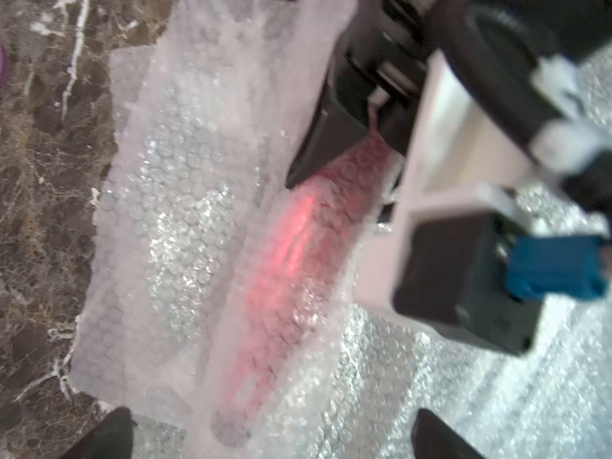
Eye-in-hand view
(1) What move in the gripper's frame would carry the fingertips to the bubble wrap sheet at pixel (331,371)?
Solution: right: 3.9 centimetres, down: 6.0 centimetres, forward: 7.6 centimetres
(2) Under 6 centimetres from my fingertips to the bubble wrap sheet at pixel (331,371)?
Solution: no
